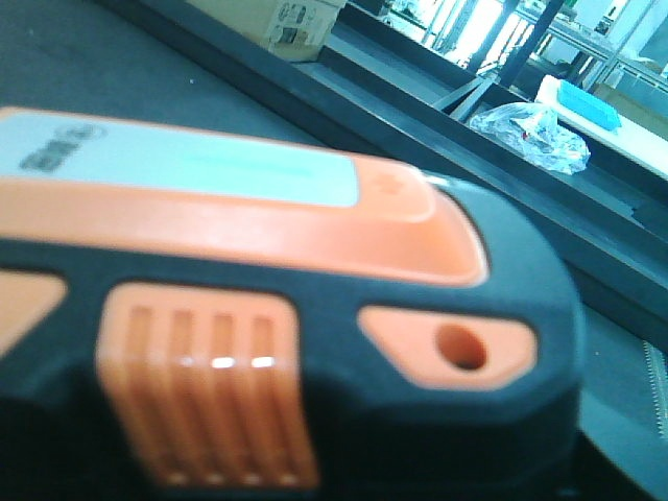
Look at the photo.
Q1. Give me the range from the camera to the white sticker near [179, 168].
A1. Roughly 7.8 centimetres

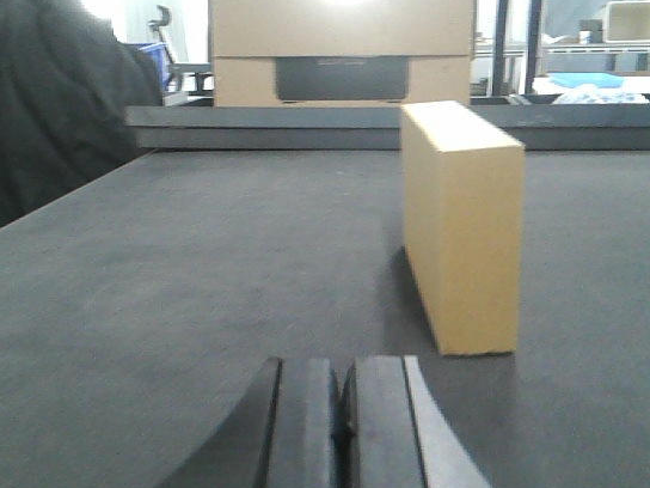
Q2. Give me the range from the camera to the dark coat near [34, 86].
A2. Roughly 112.3 centimetres

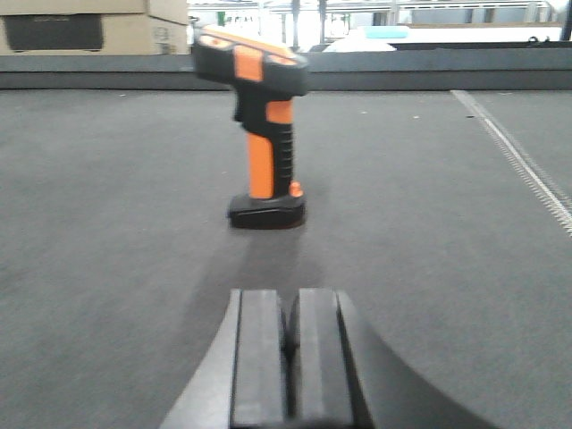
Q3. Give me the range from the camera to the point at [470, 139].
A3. Roughly 64.6 centimetres

